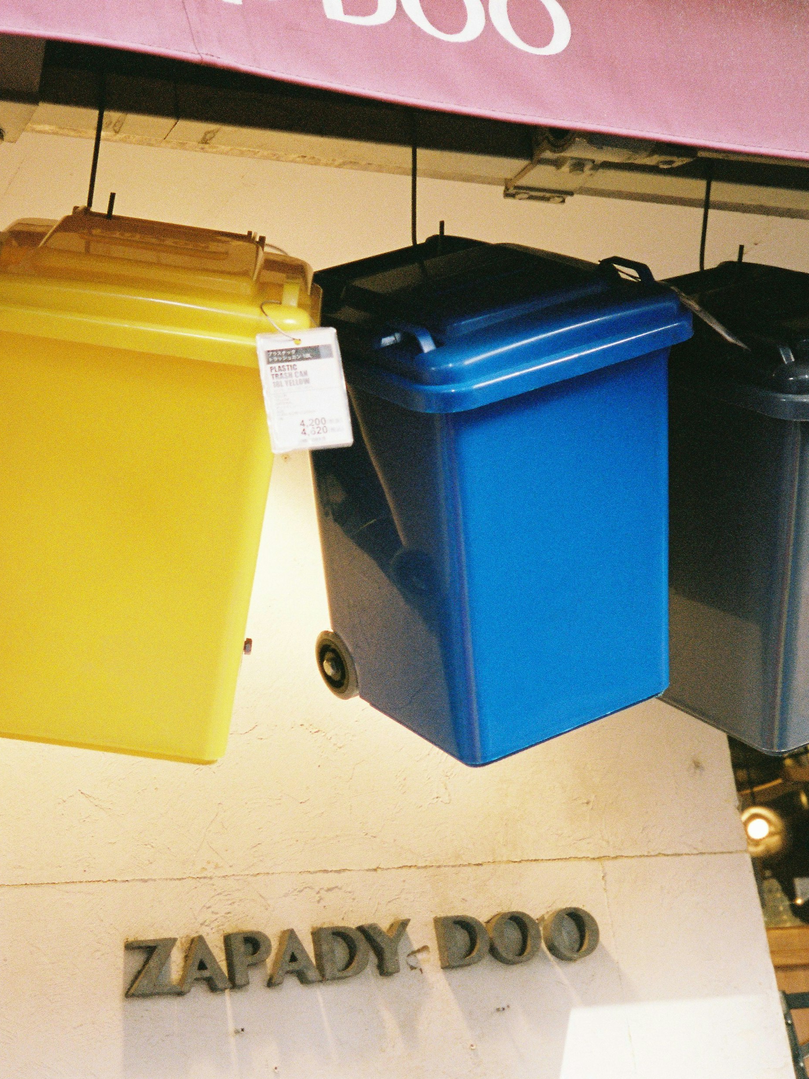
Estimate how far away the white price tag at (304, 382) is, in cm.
147.9
